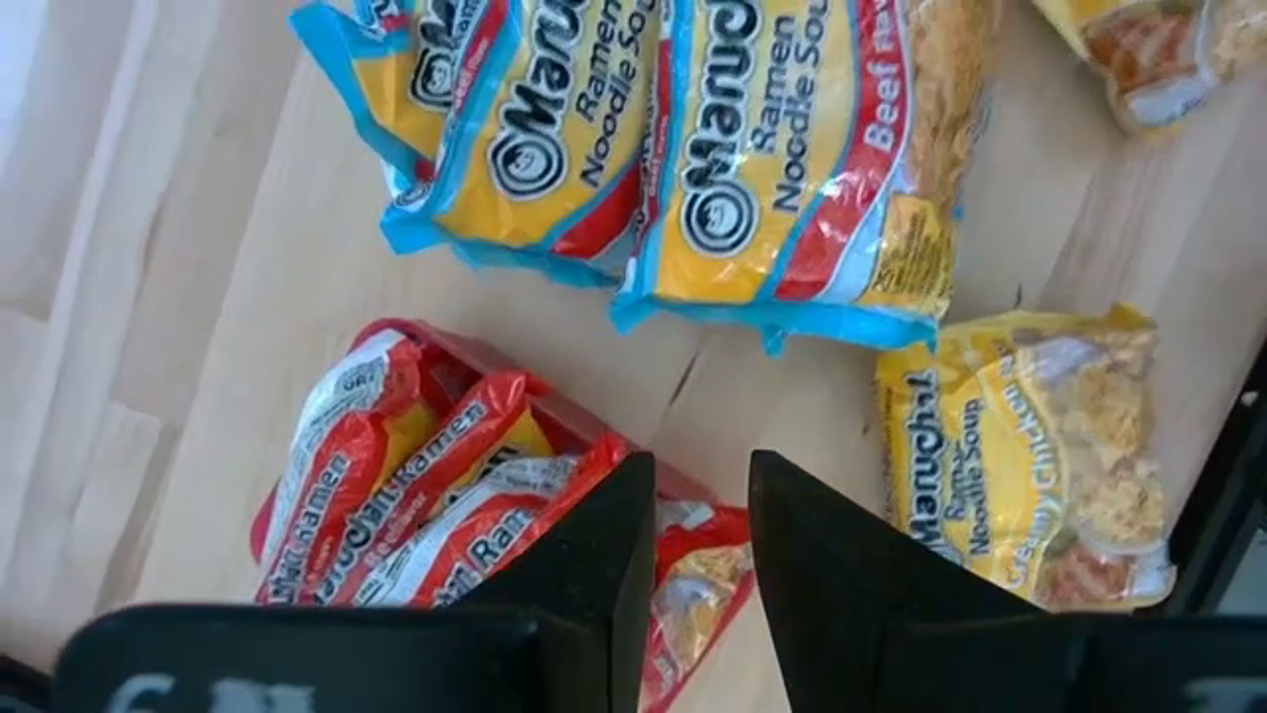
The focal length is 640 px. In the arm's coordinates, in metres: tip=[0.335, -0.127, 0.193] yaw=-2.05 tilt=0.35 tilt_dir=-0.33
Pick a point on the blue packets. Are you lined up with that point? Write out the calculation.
Blue packets: pixel (634, 147)
Going straight down, the gripper lands at: (686, 402)
Gap right in the image ≈ -0.017 m
Gap up in the image ≈ 0.086 m
Image right, in the arm's axes = (cos(yaw), sin(yaw)) = (cos(-2.05), sin(-2.05)) = (-0.461, -0.887)
Image up, in the arm's axes = (-sin(yaw), cos(yaw)) = (0.887, -0.461)
Move = gap right × image right + gap up × image up = -0.017 × (-0.461, -0.887) + 0.086 × (0.887, -0.461) = (0.084, -0.025) m
Target = tip + move = (0.335, -0.127) + (0.084, -0.025) = (0.419, -0.152) m
Length of the move = √(0.084² + (-0.025)²) = 0.088 m
Lined up (within 0.02 m)? 0.088 ≥ 0.02, so no
